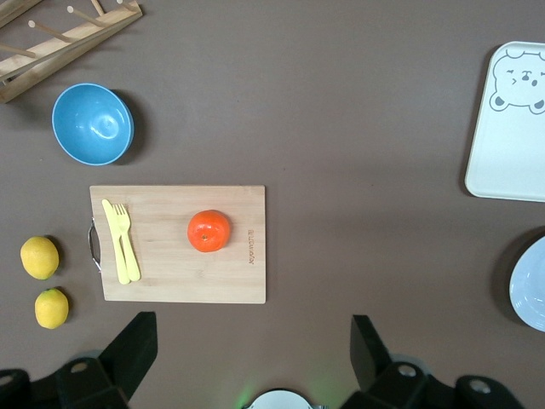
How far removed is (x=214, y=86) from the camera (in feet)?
1.912

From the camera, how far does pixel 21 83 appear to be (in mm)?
566

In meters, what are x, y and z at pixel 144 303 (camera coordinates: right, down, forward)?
(-0.270, 0.197, 0.678)

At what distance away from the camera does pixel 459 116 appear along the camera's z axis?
58.6cm

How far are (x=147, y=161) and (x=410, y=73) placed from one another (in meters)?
0.499

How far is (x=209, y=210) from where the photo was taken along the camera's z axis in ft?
2.023

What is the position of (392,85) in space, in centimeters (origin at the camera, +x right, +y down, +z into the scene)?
(20.6, -21.5, 57.7)

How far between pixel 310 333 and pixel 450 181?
40.8cm

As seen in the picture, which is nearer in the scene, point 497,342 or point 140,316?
point 140,316

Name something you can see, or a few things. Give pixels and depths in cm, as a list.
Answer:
- orange [208, 231]: 57.2 cm
- wooden cutting board [179, 272]: 65.1 cm

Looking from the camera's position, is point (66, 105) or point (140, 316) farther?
point (66, 105)

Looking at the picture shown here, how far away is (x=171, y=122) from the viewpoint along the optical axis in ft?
1.962

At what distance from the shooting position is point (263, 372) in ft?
2.332

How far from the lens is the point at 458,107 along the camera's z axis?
58.3 cm

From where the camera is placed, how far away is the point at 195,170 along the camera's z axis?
2.024 feet

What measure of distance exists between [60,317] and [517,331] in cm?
93.2

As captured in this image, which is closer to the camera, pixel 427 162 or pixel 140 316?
pixel 140 316

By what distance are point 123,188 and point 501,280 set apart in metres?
0.760
